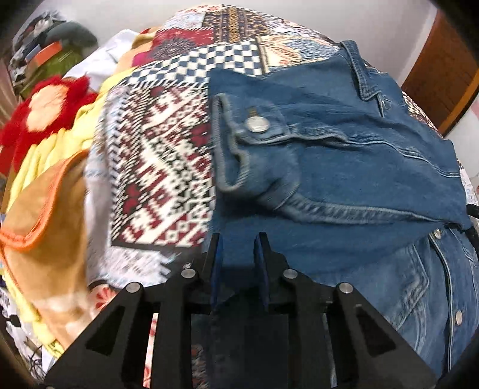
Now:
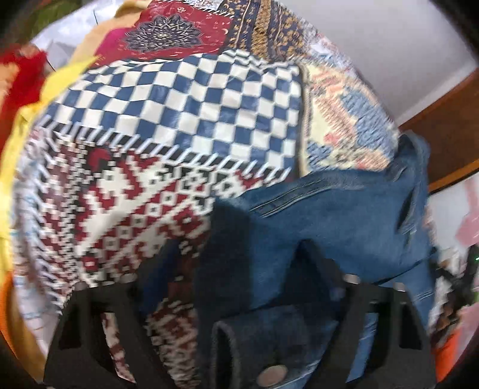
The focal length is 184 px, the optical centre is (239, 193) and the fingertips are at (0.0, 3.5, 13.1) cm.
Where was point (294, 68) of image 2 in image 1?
[252, 39]
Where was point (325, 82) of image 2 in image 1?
[273, 39]
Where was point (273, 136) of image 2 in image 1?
[246, 68]
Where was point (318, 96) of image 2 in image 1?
[269, 46]
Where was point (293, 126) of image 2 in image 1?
[257, 62]
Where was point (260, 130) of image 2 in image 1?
[238, 67]
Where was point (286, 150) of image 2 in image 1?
[256, 72]
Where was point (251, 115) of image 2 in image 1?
[231, 63]
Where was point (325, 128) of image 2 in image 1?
[278, 58]
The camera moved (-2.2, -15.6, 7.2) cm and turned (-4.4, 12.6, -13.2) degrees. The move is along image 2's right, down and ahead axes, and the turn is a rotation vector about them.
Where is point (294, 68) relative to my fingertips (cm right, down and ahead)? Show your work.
In image 1: (252, 39)
Lens distortion: too large to triangulate
Estimated depth ≈ 16.1 cm
Right of the camera ≈ 6.0 cm
Down from the camera ≈ -13.7 cm
Offset = (right, down, depth) − fingertips = (6.0, -13.7, 16.1) − (0.0, 3.5, 13.1) = (6.0, -17.2, 3.0) cm
Is that point where the fingertips would close? no
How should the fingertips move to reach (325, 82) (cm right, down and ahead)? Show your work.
In image 1: (273, 39)
Lens distortion: too large to triangulate
Estimated depth ≈ 16.9 cm
Right of the camera ≈ 10.0 cm
Down from the camera ≈ -12.9 cm
Offset = (right, down, depth) − fingertips = (10.0, -12.9, 16.9) − (0.0, 3.5, 13.1) = (10.0, -16.4, 3.8) cm
Is that point where the fingertips would close? no
